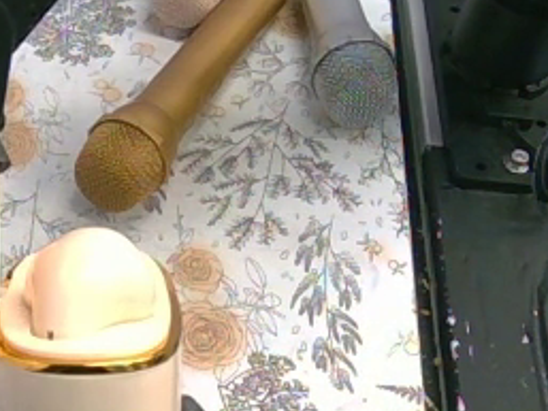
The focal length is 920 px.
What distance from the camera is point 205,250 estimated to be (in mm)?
494

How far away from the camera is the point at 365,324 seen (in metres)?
0.480

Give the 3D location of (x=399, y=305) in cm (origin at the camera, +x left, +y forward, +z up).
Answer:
(-6.2, 49.2, -5.3)

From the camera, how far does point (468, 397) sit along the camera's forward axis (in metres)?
0.461

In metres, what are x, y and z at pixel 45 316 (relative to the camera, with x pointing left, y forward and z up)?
(0.025, 0.096, -0.012)

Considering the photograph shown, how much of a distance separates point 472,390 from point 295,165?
0.536 ft

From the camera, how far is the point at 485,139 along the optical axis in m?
0.569

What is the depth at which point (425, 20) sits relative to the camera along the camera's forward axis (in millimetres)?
642

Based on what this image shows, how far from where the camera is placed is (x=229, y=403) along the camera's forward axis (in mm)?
436

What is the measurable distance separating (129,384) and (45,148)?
45.0 centimetres

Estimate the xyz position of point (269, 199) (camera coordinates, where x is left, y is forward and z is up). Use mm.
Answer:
(5, 526, 3)

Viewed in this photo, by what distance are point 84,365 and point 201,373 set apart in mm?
358

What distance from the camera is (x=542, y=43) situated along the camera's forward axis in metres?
0.568

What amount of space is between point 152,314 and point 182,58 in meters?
0.455

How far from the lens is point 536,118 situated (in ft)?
1.927

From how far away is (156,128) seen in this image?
487mm
